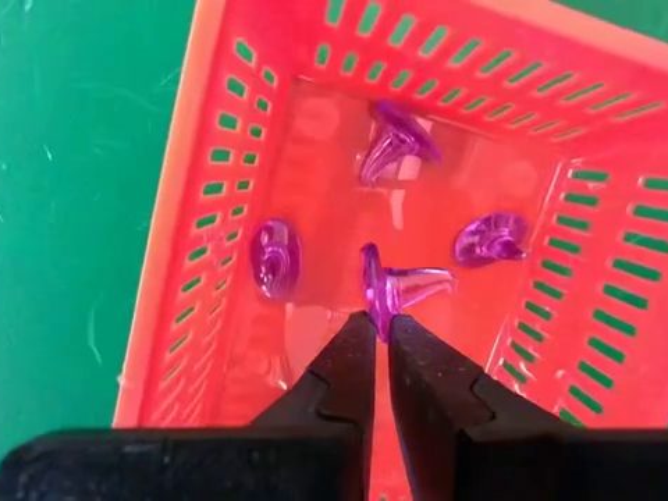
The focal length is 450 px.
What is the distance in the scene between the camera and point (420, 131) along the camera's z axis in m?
0.13

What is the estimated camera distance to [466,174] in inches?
5.34

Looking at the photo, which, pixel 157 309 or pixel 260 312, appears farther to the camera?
pixel 260 312

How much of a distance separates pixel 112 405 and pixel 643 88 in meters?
0.17

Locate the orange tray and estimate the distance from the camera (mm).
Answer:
(192, 209), 84 mm

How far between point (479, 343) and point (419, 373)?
82 millimetres

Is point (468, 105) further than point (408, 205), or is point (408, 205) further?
point (408, 205)

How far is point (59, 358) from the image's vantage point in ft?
0.47

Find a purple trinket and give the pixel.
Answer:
[395, 290]

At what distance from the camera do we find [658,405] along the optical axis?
0.09 m

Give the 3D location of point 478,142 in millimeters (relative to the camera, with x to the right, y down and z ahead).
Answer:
(43, -32, 133)

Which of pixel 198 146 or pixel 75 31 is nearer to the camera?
pixel 198 146

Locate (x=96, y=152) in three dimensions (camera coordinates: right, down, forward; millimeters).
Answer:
(-68, -28, 129)

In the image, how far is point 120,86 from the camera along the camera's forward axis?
0.13 meters

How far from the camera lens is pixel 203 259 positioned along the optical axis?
100 mm

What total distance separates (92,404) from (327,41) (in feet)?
0.43

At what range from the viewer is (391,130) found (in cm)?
12.8

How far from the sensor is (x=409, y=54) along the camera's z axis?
0.10m

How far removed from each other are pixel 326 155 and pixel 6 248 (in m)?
0.10
